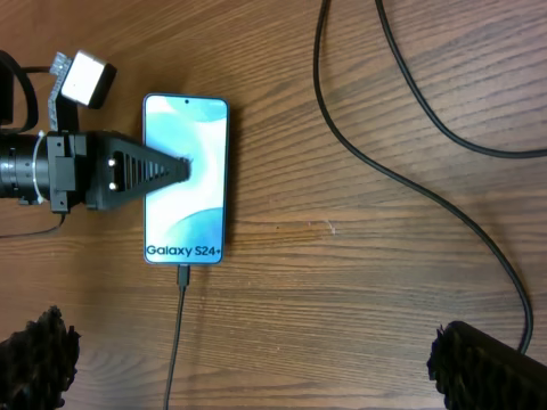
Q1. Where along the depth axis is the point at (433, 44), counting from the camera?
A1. Close to 28.0 centimetres.

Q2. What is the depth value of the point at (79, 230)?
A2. 49.3 centimetres or so.

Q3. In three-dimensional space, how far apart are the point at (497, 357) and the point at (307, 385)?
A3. roughly 31.7 centimetres

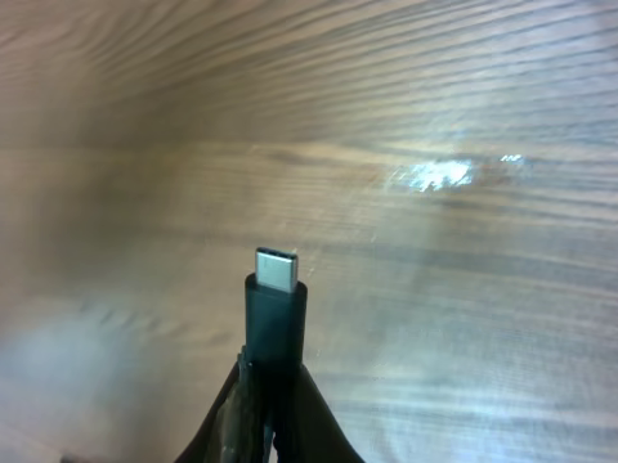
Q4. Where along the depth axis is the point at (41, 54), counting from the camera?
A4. Close to 40.1 centimetres.

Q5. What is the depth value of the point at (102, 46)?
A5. 37.1 centimetres or so.

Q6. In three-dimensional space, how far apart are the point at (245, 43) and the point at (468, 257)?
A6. roughly 22.7 centimetres

